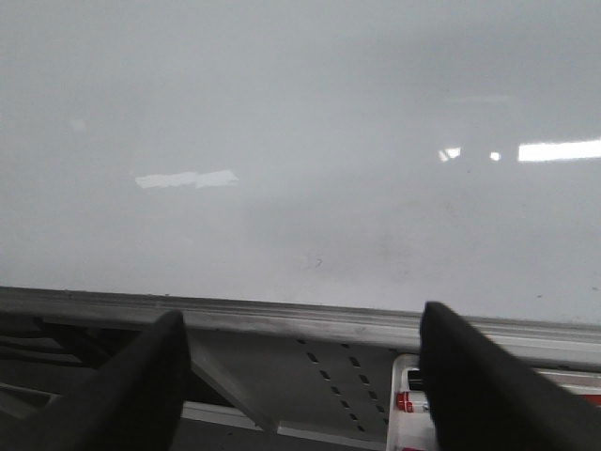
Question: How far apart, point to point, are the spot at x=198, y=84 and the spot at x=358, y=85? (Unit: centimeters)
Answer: 9.0

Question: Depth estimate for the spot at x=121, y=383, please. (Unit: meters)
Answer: 0.080

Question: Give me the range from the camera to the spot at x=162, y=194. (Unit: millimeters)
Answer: 276

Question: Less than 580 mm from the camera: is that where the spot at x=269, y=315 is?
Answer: yes

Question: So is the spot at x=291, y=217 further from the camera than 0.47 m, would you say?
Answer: no

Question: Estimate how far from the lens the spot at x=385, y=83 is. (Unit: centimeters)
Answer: 21.5

